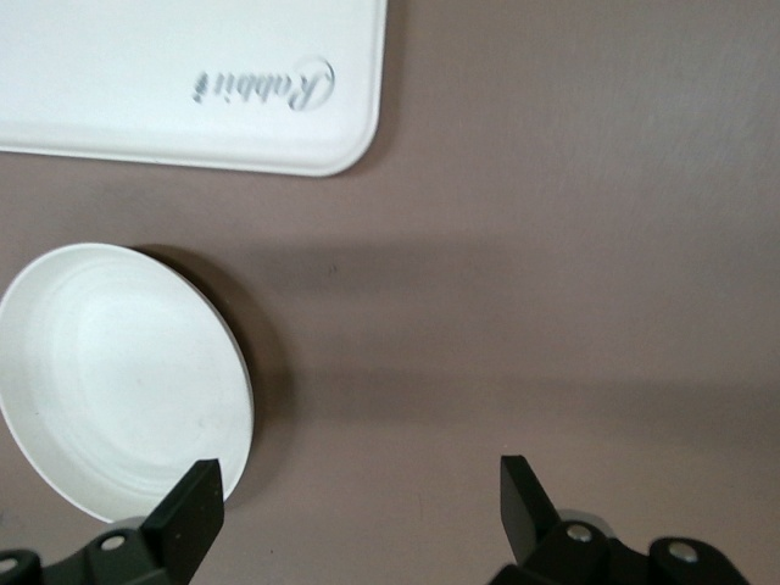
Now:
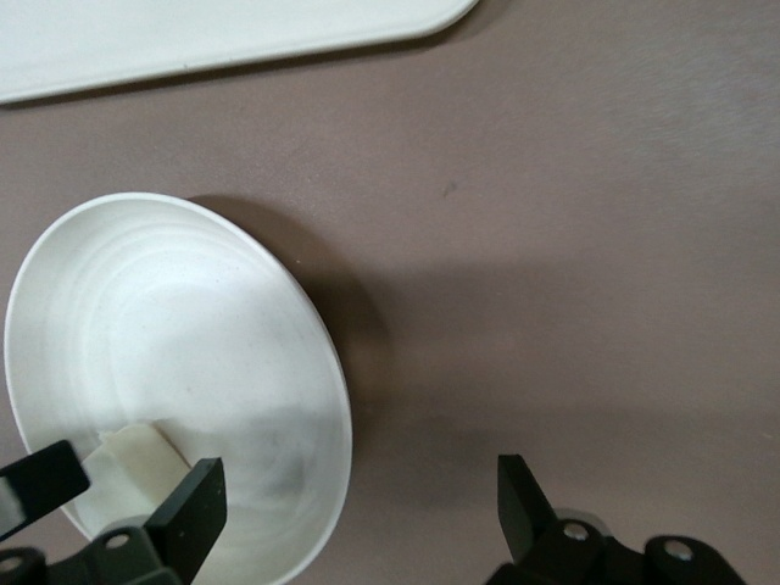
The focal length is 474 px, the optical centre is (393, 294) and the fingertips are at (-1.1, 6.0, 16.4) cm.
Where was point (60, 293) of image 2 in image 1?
[36, 315]
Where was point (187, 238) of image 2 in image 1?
[132, 273]
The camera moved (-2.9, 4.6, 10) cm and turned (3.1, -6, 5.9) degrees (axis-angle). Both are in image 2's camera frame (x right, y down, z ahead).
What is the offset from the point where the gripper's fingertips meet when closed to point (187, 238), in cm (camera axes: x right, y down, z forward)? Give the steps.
In image 1: (132, 273)
Lens distortion: small
With the camera's turn undone = (132, 273) rotated by (-3.1, 6, -5.9) degrees = (194, 322)
Disparity in y = 322 − 238 = 84 px
Pixels from centre = 322 − 294 = 28 px
Depth = (focal length × move down − pixels from centre × move ahead) / disparity = (474 × 4.6 − 28 × 10) / 84 = (2180.4 − 280) / 84 = 1900.4 / 84 = 22.6 cm
Right of the camera = (x − centre x) × depth / focal length = (187 − 393) × 22.6 / 474 = -9.8 cm
Down from the camera = (y − centre y) × depth / focal length = (238 − 294) × 22.6 / 474 = -2.7 cm
From the fingertips = (right, down, depth) − fingertips = (-9.8, -2.7, 22.6) − (-1.1, 6.0, 16.4) = (-8.7, -8.7, 6.2) cm
Is that point where the fingertips would close? no
